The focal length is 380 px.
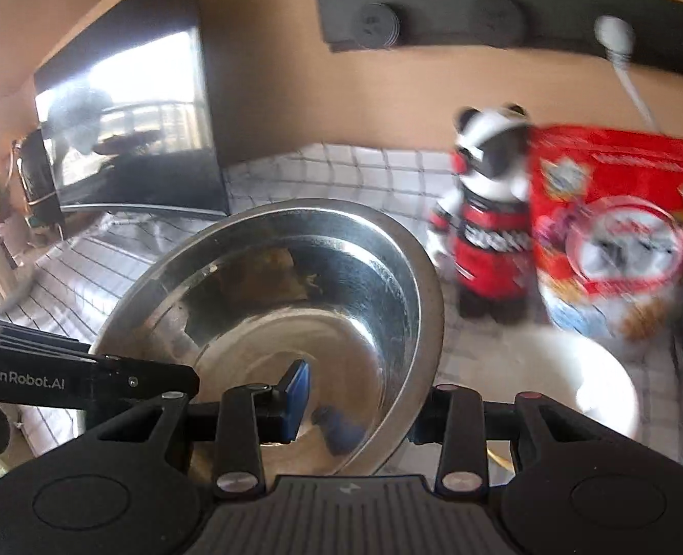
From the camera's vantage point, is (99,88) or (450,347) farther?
(99,88)

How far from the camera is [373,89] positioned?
1.507 feet

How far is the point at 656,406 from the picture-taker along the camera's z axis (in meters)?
0.284

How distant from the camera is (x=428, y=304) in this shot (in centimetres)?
11.7

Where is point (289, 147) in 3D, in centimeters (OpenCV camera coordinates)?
(-8.3, -20.5, 57.8)

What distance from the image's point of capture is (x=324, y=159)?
1.804 ft

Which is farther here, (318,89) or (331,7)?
(318,89)

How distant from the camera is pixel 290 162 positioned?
0.580m

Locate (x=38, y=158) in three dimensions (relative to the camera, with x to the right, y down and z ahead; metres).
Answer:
(-0.881, -0.343, 0.812)

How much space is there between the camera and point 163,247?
67.8 cm

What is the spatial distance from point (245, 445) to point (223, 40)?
643 millimetres

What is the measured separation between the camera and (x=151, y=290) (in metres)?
0.175

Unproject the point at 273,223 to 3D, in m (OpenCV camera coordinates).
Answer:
(-0.033, -0.026, 0.183)

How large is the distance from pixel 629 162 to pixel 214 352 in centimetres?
35.1

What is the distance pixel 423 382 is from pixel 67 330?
656 millimetres

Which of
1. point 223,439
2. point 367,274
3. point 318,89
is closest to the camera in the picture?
point 223,439

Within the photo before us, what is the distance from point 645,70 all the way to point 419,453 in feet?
1.470

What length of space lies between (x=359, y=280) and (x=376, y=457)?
0.085 meters

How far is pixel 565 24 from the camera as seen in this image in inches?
10.91

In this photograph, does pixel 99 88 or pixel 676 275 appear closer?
pixel 676 275

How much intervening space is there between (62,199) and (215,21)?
726 mm

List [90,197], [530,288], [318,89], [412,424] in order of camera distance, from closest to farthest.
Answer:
[412,424] < [530,288] < [318,89] < [90,197]

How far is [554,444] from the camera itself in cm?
6.1
